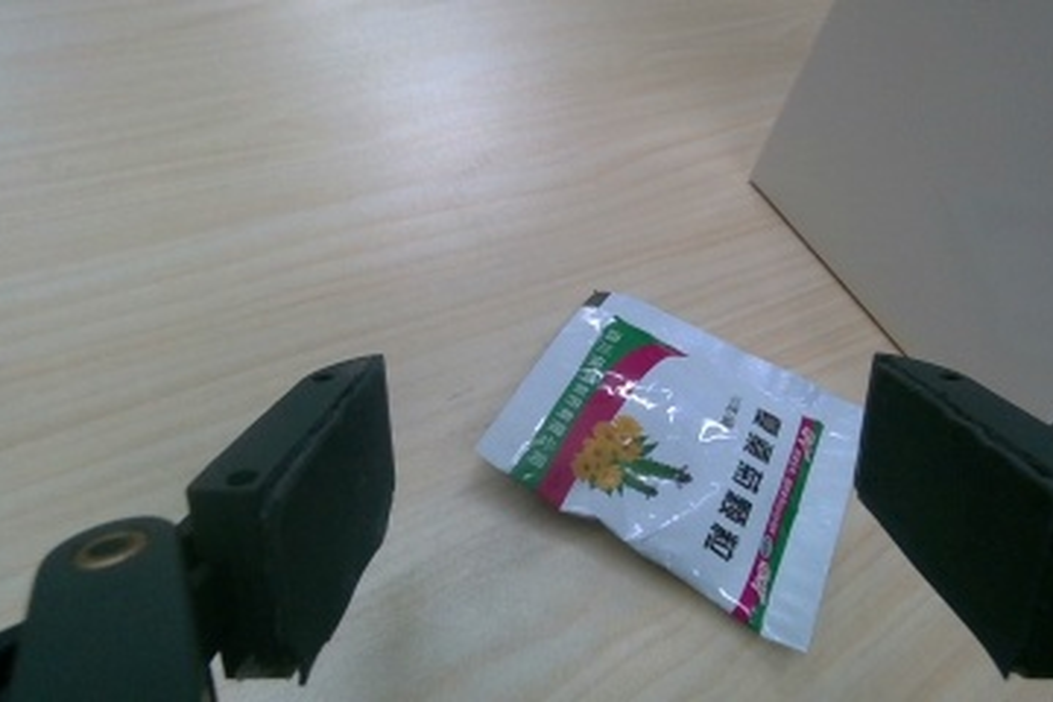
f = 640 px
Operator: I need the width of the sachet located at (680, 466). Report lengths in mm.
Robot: 86 millimeters or so.
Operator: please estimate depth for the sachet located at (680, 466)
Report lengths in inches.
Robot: 6.1 inches or so.
